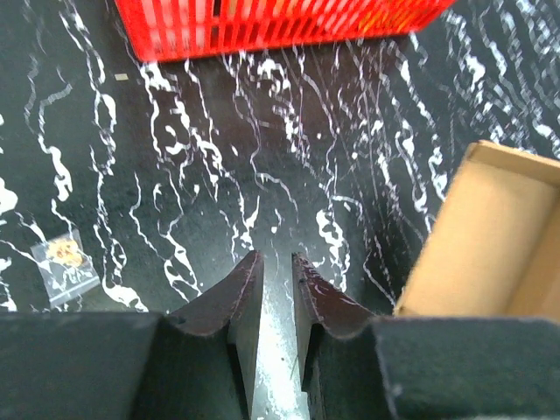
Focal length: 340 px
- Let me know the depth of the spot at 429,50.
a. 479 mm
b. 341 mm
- a
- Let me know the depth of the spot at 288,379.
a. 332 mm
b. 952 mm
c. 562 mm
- a
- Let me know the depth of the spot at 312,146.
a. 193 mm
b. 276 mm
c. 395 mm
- c
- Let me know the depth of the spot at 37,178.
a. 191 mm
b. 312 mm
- b
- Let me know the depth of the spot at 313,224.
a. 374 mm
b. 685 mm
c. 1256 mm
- a
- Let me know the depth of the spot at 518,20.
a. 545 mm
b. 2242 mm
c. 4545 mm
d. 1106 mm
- a
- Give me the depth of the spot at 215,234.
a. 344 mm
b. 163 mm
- a
